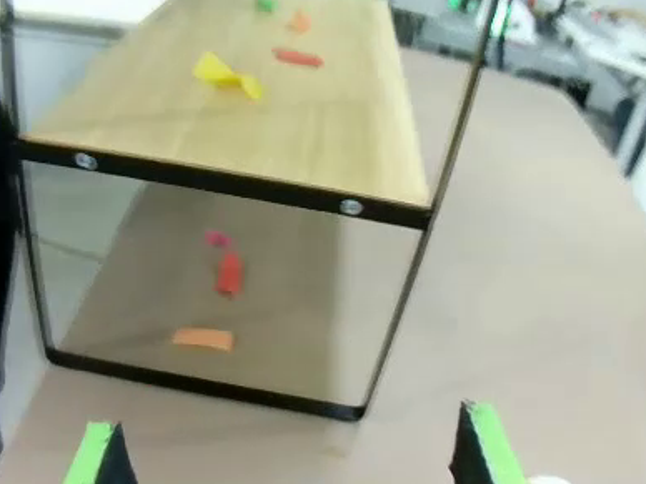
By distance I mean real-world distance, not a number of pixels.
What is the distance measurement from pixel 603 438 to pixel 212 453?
277mm

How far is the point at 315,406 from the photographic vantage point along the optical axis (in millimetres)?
369

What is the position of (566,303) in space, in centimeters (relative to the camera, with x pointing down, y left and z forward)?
(5.4, -22.2, 51.7)

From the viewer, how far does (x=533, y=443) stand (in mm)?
380

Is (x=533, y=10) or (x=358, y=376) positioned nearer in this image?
(x=358, y=376)

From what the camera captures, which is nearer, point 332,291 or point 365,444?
point 365,444

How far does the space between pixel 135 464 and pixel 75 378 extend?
7.4 centimetres

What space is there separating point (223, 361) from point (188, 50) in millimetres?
208

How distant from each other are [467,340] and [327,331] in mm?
111

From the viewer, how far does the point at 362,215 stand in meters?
0.28

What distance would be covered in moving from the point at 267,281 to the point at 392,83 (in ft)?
0.58

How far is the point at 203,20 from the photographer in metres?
0.44

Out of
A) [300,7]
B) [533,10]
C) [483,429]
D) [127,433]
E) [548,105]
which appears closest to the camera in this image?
[483,429]

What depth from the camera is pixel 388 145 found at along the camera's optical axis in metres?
0.32

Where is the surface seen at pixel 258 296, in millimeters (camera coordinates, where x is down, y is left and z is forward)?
(41, 47, 445)

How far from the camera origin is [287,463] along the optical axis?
0.34m

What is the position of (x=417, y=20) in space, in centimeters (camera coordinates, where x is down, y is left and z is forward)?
(-75.4, -33.5, 196.7)

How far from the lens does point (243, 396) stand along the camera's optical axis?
1.194ft

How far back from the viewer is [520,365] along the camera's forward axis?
17.34 inches

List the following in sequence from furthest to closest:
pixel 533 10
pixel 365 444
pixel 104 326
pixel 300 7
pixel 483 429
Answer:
pixel 533 10
pixel 300 7
pixel 104 326
pixel 365 444
pixel 483 429

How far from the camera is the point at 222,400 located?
36.3 centimetres

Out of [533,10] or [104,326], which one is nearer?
[104,326]

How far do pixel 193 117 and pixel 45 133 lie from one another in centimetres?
7.7
